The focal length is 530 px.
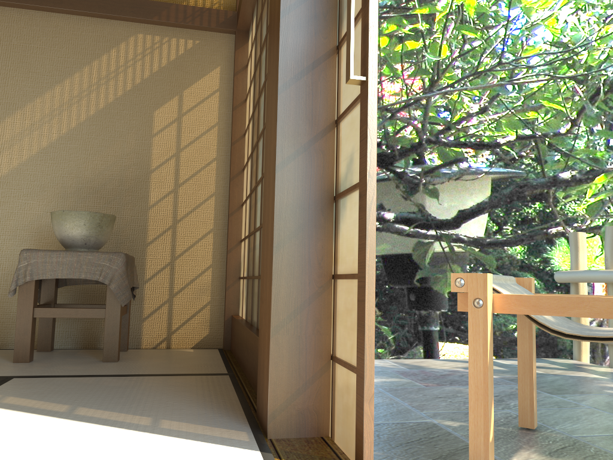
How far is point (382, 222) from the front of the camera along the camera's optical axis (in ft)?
26.8

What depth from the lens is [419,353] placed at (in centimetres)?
773

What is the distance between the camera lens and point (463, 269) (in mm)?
7523

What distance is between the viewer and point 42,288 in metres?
3.21

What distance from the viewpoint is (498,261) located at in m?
7.26

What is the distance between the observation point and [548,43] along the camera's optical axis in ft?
23.4

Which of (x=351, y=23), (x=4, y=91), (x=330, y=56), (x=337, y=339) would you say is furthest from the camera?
(x=4, y=91)

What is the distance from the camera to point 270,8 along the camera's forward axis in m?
1.92

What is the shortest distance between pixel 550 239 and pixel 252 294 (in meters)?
5.32

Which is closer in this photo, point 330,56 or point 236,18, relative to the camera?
point 330,56

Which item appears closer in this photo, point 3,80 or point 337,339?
point 337,339

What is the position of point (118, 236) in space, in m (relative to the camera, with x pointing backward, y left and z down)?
(-3.54, 1.25, 0.05)

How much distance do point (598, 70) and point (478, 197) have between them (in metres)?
2.15

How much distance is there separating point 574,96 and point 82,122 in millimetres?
6043

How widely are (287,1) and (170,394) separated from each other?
4.95 ft

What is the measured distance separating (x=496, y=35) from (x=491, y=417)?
23.6 ft

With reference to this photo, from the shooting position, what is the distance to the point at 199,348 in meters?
3.58

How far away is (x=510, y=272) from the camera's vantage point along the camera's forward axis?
7.16m

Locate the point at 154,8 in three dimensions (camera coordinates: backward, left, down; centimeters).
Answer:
(-366, 105, -153)

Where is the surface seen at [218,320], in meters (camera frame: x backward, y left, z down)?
(-3.63, 0.60, 0.62)

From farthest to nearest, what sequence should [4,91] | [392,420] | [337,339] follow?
[4,91], [392,420], [337,339]

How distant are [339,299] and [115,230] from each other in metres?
2.37
